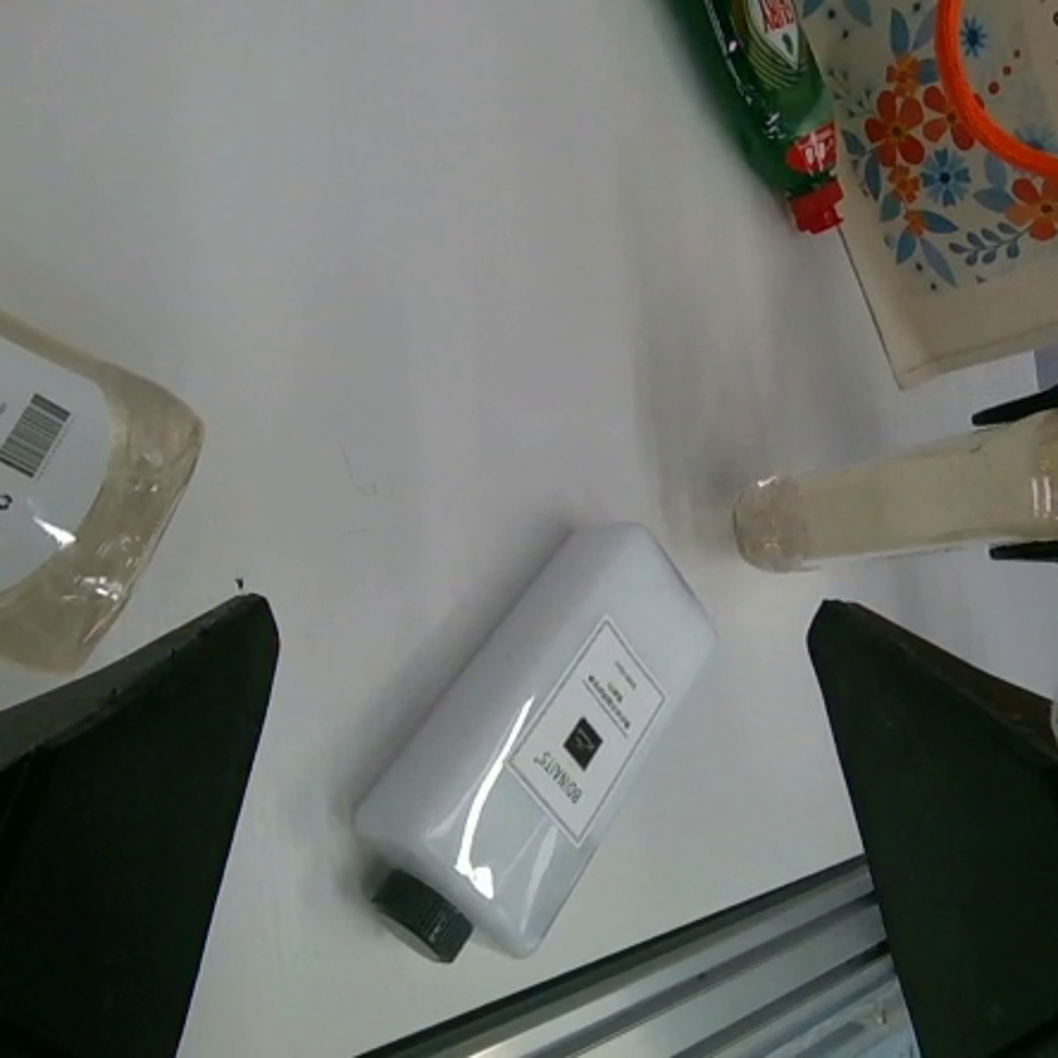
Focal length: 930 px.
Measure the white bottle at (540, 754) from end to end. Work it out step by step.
Real size ≈ 17.7 cm
Edge pixels: (403, 934), (678, 575)
Size in pixels = sqrt((678 - 403)^2 + (934 - 575)^2) = 452 px
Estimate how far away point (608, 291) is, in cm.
45.9
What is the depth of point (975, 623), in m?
0.66
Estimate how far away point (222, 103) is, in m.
0.34
